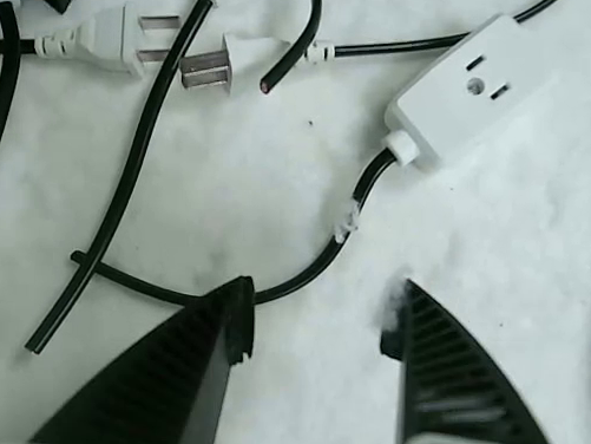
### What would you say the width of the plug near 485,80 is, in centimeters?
~2.9 cm

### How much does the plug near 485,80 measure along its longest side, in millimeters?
~59 mm

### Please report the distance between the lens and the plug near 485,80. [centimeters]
~17.2 cm

